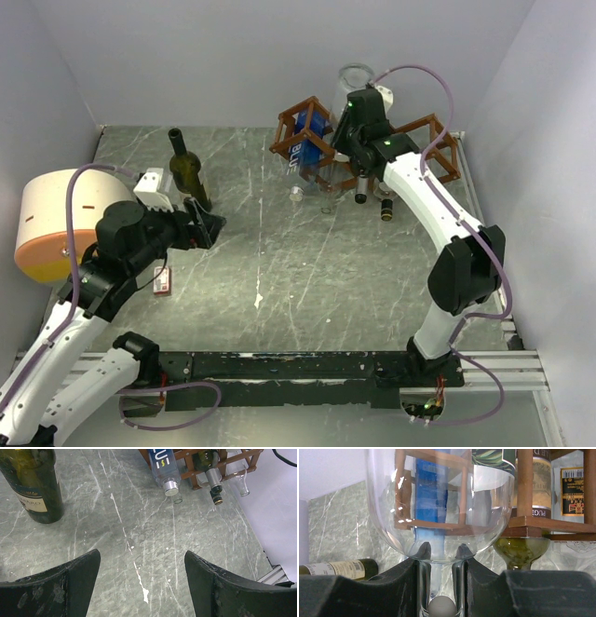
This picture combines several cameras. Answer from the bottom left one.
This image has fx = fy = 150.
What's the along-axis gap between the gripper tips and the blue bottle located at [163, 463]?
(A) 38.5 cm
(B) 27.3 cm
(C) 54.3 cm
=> (B)
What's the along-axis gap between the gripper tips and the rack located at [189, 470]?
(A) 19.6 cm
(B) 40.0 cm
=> (B)
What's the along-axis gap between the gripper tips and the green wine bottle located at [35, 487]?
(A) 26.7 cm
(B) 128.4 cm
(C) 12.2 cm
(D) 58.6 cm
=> (C)
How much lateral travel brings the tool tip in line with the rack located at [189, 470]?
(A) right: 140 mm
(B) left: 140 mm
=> (A)
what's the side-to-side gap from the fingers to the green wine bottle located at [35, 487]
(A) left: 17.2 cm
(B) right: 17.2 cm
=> (A)
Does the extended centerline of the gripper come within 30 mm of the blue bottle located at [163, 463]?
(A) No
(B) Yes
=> (A)
